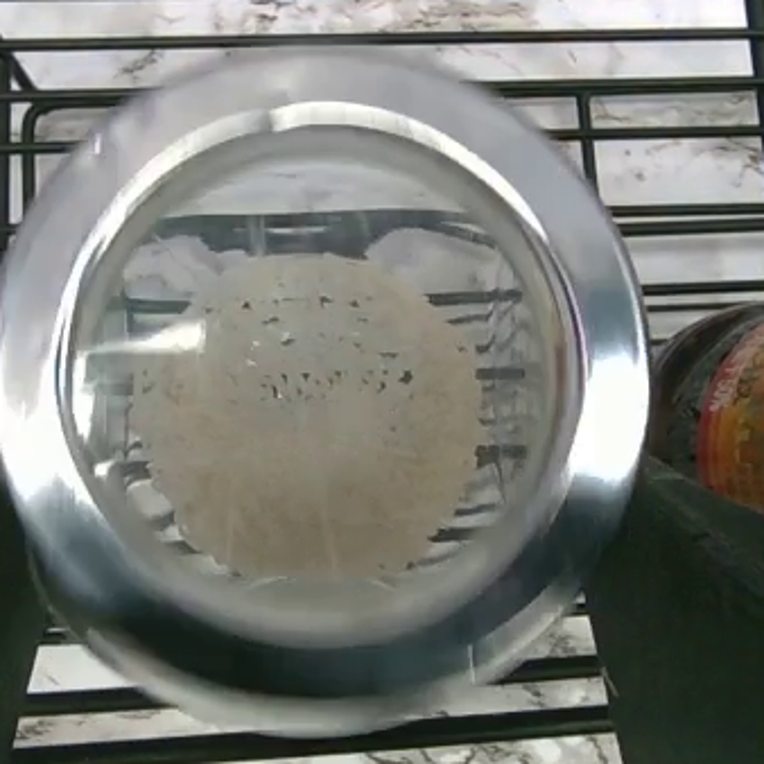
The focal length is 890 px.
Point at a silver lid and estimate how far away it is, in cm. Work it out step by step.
Location: (299, 652)
Opposite edges: (207, 71), (435, 700)
Apparent size = √((435 − 207)² + (700 − 71)²) = 669 px
True size ≈ 8.0 cm
Depth = focal length × true size ÷ apparent size = 890 × 8.0 ÷ 669 = 10.6 cm
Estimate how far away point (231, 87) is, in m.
0.107
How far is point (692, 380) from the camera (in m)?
0.170
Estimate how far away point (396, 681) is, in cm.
10.1
